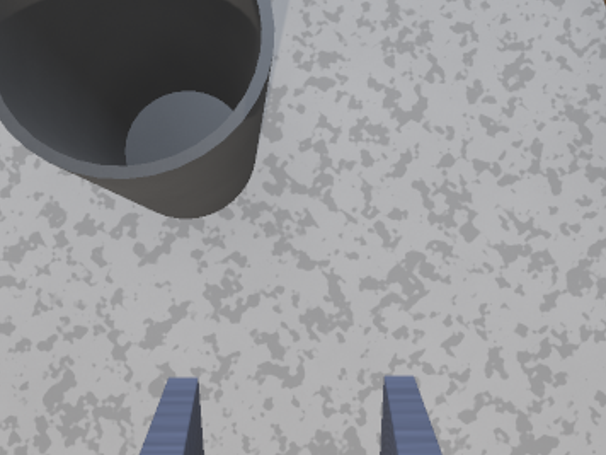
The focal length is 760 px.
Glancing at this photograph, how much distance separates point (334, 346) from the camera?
0.835 feet

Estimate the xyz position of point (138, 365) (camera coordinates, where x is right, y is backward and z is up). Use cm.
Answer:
(-5.5, -25.4, -4.6)

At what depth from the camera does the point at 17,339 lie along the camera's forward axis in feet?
0.84

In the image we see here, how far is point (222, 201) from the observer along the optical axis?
249mm

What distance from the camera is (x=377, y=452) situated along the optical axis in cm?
24.8

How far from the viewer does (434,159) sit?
0.27 m

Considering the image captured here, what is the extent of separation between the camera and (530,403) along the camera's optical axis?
251 mm

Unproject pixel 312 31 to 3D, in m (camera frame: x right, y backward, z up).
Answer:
(0.003, -0.276, 0.072)

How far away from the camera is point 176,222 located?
0.863 feet

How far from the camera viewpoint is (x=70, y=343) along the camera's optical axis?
255 millimetres
